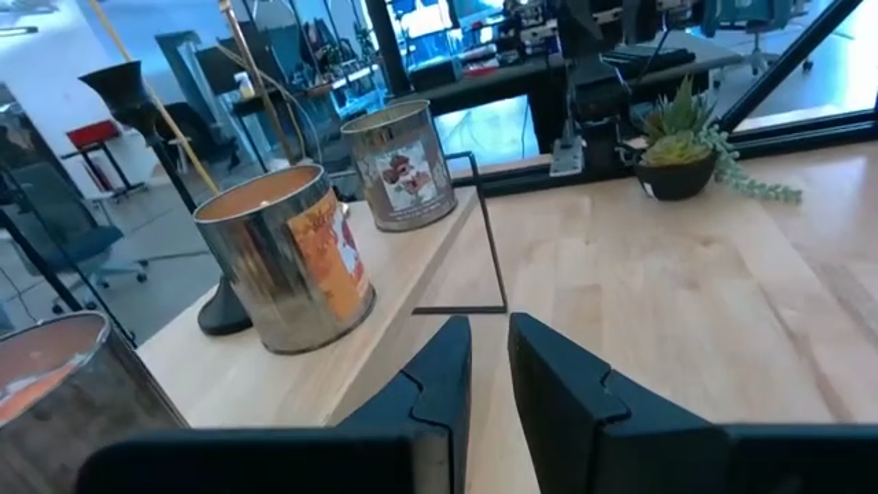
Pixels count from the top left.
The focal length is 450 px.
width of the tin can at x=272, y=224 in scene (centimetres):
6.9
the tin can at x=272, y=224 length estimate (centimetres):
10.6
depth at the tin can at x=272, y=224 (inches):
8.5
